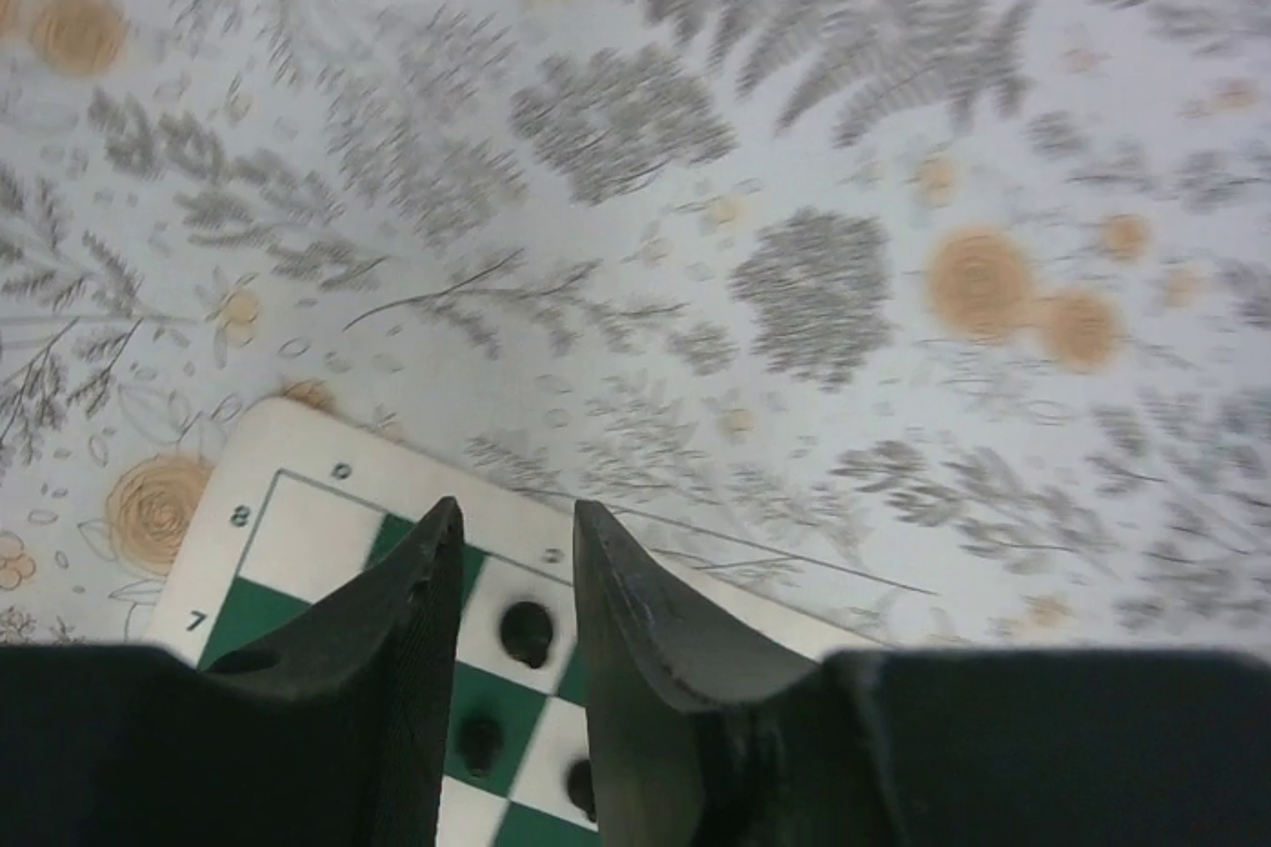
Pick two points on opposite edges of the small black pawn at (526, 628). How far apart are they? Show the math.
True size ~ 1.8 cm
Edge pixels: (518, 660), (534, 604)
Size in pixels = sqrt((534 - 518)**2 + (660 - 604)**2) = 58 px
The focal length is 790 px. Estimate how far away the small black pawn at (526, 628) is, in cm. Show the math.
Depth = focal length * true size / size in pixels = 790 * 1.8 / 58 = 24.5 cm
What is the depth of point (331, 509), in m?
0.257
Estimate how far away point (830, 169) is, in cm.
27.4
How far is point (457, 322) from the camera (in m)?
0.263
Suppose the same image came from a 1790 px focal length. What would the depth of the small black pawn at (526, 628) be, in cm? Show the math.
Depth = focal length * true size / size in pixels = 1790 * 1.8 / 58 = 55.6 cm
